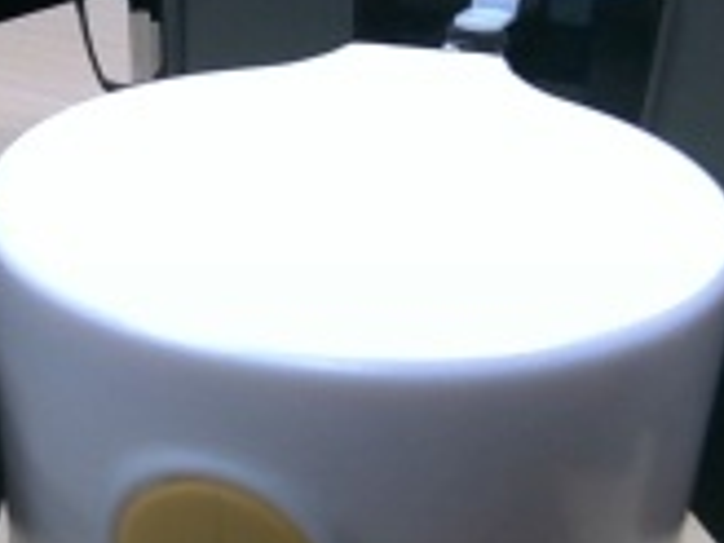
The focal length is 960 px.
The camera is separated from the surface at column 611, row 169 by 3.3 inches.
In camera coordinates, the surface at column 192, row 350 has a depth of 2.4 inches.
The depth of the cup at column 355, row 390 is 2.4 inches.
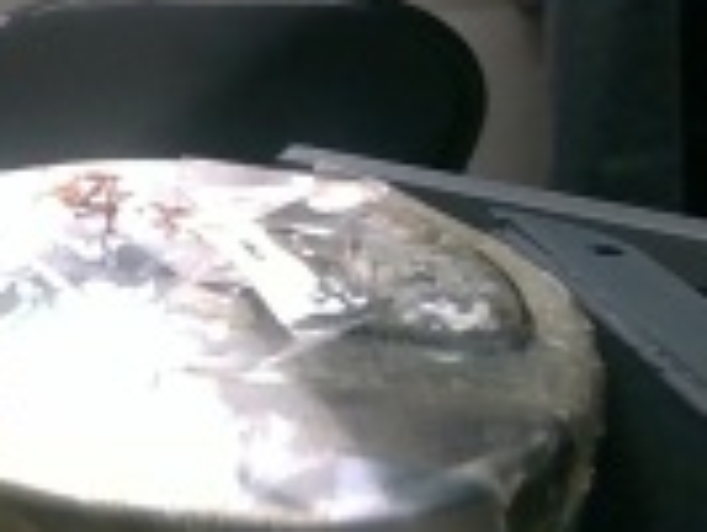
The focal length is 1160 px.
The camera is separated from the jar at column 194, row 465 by 2.6 inches.
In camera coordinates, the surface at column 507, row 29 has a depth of 71.1 inches.
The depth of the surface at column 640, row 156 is 61.3 inches.
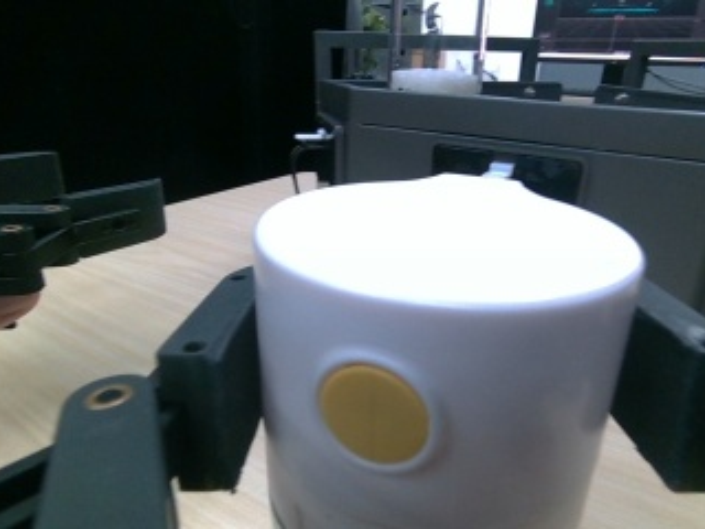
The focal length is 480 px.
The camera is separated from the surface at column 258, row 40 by 62.0 inches.
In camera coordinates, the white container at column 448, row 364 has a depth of 2.3 inches.
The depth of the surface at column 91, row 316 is 14.0 inches.
